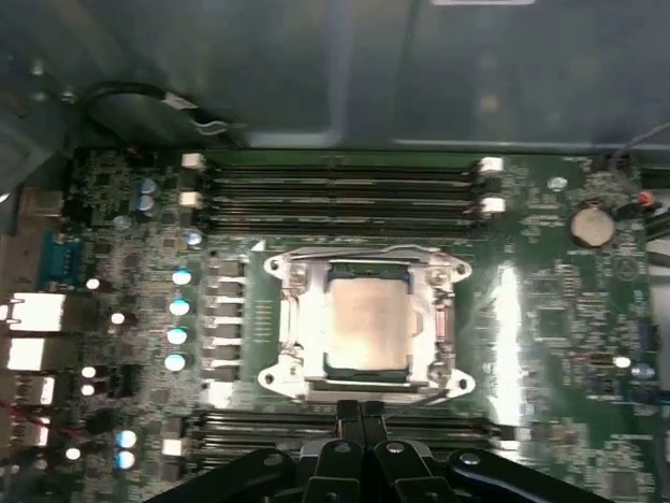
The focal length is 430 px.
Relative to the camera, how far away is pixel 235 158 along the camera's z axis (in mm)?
227

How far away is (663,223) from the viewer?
0.746 ft

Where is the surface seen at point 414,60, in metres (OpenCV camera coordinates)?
(0.029, -0.070, 0.156)

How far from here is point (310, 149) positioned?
22.8cm

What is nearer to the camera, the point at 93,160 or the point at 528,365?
the point at 528,365

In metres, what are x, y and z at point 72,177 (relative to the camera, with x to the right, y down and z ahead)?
(-0.139, -0.039, 0.223)

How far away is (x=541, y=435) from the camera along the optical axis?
0.660 ft

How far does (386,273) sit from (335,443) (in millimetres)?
109

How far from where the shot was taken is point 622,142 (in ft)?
0.704

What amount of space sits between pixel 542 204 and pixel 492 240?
0.110 ft

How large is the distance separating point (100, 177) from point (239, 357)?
0.123 metres

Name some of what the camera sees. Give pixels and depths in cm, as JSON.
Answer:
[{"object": "cpu cover", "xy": [365, 322], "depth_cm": 20.4}]

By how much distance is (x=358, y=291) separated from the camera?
0.207 m

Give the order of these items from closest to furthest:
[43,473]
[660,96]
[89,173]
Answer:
1. [660,96]
2. [43,473]
3. [89,173]

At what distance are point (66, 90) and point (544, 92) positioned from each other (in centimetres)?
19.8

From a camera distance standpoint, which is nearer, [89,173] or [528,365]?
[528,365]

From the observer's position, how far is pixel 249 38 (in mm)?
148

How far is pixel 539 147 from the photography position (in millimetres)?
222
